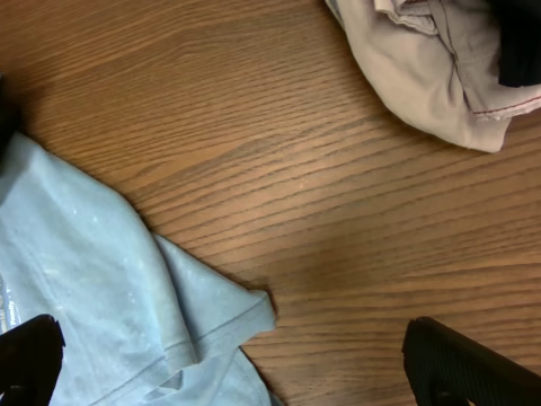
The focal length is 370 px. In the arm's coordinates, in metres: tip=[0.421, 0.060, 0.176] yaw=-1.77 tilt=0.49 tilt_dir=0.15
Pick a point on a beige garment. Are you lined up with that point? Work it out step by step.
Beige garment: at (416, 68)
Spot straight below the gripper: (277, 254)
Offset right in the picture ≈ 0.085 m
Offset up in the picture ≈ 0.117 m
Picture right, in the arm's axes = (cos(yaw), sin(yaw)) = (cos(-1.77), sin(-1.77)) = (-0.198, -0.980)
Picture up, in the arm's axes = (-sin(yaw), cos(yaw)) = (0.980, -0.198)
Move = offset right · picture right + offset up · picture up = 0.085 · (-0.198, -0.980) + 0.117 · (0.980, -0.198) = (0.098, -0.106) m
Target = tip + move = (0.421, 0.060) + (0.098, -0.106) = (0.519, -0.046) m
Distance to move = √(0.098² + (-0.106)²) = 0.144 m
Lined up (within 0.02 m)? 0.144 ≥ 0.02, so no
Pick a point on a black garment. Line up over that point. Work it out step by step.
Black garment: at (540, 41)
Spot straight below the gripper: (277, 254)
Offset right in the picture ≈ 0.120 m
Offset up in the picture ≈ 0.106 m
Picture right, in the arm's axes = (cos(yaw), sin(yaw)) = (cos(-1.77), sin(-1.77)) = (-0.198, -0.980)
Picture up, in the arm's axes = (-sin(yaw), cos(yaw)) = (0.980, -0.198)
Move = offset right · picture right + offset up · picture up = 0.120 · (-0.198, -0.980) + 0.106 · (0.980, -0.198) = (0.080, -0.139) m
Target = tip + move = (0.421, 0.060) + (0.080, -0.139) = (0.501, -0.079) m
Distance to move = √(0.080² + (-0.139)²) = 0.160 m
Already lined up (within 0.02 m)? 0.160 ≥ 0.02, so no
